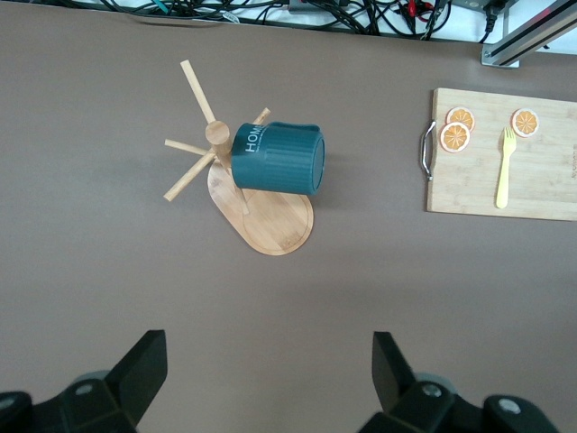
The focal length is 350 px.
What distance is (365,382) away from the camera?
67.3 cm

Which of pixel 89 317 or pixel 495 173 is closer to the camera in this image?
pixel 89 317

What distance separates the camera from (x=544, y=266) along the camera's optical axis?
0.716 m

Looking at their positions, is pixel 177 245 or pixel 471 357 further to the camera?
pixel 471 357

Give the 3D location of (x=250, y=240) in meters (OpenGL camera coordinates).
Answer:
(-0.074, -0.036, -0.634)

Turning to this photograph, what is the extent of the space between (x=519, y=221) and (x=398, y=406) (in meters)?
0.748

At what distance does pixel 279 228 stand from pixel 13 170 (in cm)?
47.1

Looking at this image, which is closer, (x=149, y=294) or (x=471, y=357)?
(x=149, y=294)

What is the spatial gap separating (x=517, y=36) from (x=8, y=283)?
0.993 m

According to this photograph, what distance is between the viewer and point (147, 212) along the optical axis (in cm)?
62.3

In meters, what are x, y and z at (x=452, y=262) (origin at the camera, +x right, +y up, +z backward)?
(0.319, -0.085, -0.691)

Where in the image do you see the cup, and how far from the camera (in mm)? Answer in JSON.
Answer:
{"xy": [277, 159], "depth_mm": 394}

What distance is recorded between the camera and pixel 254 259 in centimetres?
64.5

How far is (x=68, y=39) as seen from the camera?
0.604 meters

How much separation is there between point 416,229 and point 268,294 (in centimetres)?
31.4

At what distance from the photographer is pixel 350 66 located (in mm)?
663

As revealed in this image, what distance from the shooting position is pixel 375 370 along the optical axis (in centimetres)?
14.6

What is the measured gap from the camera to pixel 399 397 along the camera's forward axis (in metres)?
0.110
